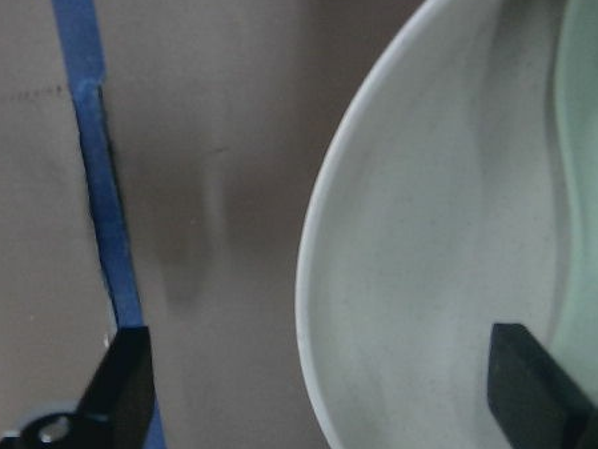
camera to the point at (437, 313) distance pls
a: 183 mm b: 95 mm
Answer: a
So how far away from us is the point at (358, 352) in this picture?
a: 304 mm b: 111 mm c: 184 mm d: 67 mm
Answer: c
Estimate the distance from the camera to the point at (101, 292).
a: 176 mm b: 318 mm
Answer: a
